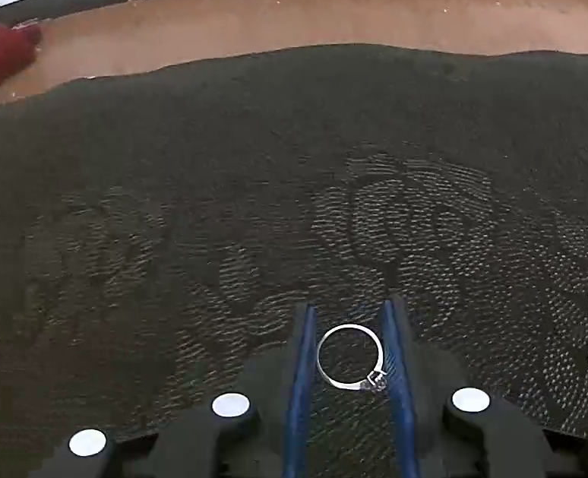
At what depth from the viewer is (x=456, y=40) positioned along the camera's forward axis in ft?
3.433

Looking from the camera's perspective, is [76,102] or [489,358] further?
[76,102]

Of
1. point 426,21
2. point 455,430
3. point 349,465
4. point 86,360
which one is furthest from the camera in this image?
point 426,21

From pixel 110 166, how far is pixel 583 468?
25.8cm

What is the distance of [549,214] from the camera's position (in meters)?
0.211

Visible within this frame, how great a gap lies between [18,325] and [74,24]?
1.407 meters

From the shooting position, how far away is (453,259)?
20.2cm

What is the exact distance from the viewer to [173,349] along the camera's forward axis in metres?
0.189

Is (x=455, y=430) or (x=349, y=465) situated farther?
(x=349, y=465)

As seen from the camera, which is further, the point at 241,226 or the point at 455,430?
the point at 241,226

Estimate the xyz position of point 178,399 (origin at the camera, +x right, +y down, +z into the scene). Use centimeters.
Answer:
(-4.7, 6.5, 17.7)

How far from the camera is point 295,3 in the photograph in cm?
118.7

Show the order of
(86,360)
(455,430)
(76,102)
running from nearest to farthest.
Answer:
1. (455,430)
2. (86,360)
3. (76,102)

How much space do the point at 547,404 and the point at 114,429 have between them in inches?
6.90

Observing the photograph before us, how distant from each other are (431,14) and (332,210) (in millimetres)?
1132

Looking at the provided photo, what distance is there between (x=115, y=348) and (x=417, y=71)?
24.0 centimetres

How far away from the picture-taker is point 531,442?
0.065 meters

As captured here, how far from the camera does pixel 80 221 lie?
232 millimetres

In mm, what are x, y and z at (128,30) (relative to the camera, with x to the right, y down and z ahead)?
(-494, -590, 1195)

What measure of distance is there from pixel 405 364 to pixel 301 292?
0.108 meters

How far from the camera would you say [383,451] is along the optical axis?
15.9cm

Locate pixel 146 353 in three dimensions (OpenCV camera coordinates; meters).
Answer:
(-0.064, 0.050, 0.189)

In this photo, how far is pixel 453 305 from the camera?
19.0 centimetres
